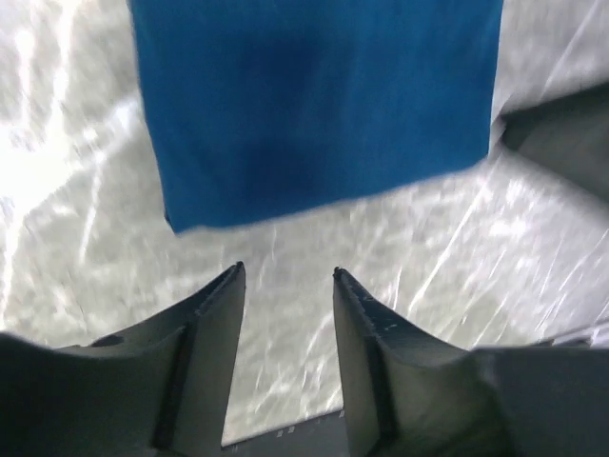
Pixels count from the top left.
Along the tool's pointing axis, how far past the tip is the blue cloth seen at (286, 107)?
9.8 centimetres.
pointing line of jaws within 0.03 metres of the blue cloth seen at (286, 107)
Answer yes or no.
Yes.
